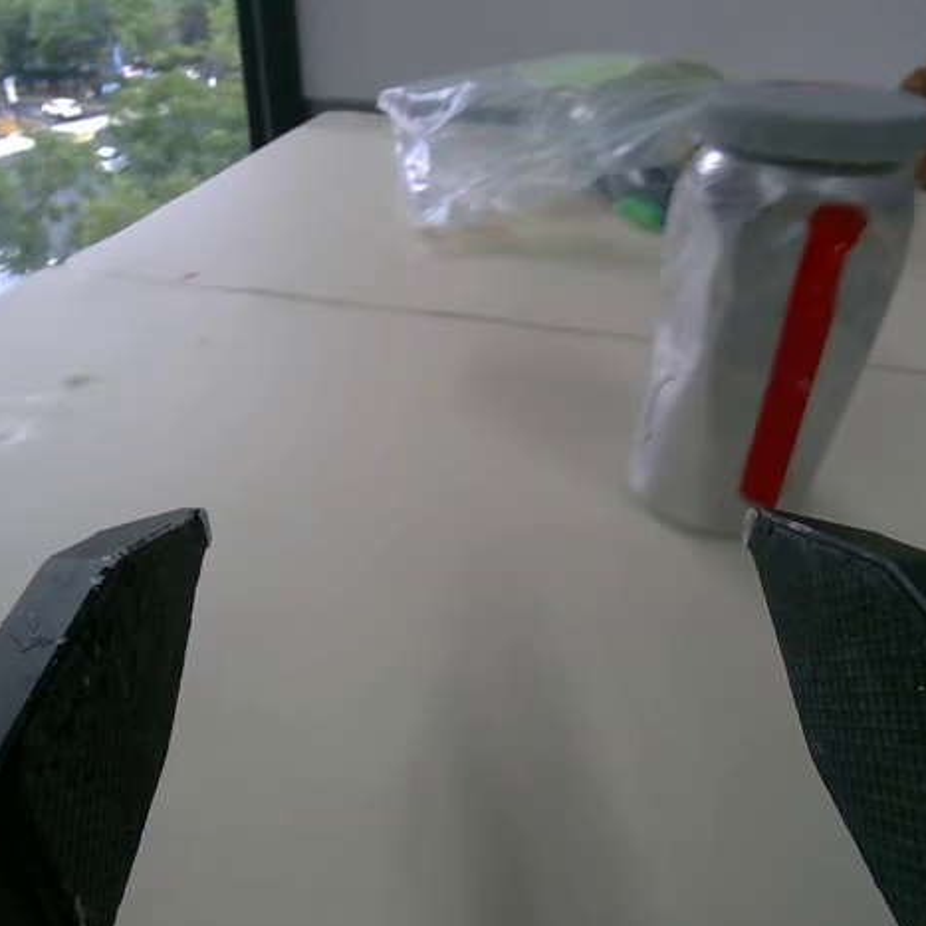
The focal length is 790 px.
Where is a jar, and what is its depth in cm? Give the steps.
Position in the image: (776, 310)
Endpoints: (662, 289), (881, 327)
Apparent span = sqrt((881 - 662)**2 + (327 - 289)**2) = 222 px
Real span ~ 4.7 cm
Depth = focal length * real span / apparent span = 790 * 4.7 / 222 = 16.7 cm
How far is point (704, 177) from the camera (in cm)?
16.7
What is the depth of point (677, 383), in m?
0.189
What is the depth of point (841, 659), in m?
0.080
